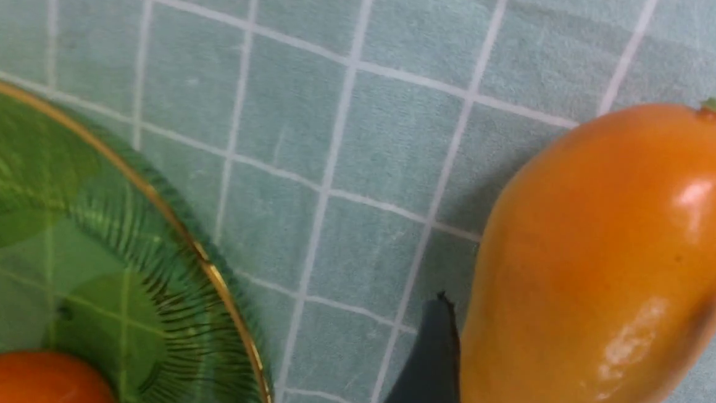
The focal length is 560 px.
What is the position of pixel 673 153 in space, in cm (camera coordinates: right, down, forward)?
(7.6, -1.2, 13.2)

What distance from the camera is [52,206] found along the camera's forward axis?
0.818ft

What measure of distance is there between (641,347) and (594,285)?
21 mm

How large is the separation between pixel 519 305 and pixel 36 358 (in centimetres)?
21.3

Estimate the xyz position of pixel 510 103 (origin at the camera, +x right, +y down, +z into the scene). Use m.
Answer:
(0.050, -0.032, 0.181)

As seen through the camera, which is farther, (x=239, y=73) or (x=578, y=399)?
(x=239, y=73)

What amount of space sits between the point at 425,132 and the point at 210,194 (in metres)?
0.097

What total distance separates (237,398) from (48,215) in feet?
0.376

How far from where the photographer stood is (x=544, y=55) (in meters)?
0.172

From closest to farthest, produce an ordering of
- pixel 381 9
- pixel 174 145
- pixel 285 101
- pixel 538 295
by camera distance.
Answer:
pixel 538 295 < pixel 381 9 < pixel 285 101 < pixel 174 145

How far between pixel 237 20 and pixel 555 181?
0.127 metres

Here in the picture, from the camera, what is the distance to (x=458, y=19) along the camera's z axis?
0.583ft

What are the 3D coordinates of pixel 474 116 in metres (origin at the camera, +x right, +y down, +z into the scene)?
(0.039, -0.029, 0.186)

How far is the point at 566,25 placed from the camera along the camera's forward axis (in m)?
0.167

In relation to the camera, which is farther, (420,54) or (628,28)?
(420,54)

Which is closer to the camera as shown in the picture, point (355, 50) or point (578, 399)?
point (578, 399)

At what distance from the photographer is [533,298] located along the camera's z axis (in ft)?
0.495

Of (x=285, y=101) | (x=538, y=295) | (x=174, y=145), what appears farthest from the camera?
(x=174, y=145)

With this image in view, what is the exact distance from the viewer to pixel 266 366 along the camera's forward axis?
9.47 inches

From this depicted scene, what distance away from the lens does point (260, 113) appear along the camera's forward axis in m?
0.214

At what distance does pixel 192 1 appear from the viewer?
8.16 inches

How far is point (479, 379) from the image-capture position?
17.9 centimetres

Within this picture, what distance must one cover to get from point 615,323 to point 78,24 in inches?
8.71
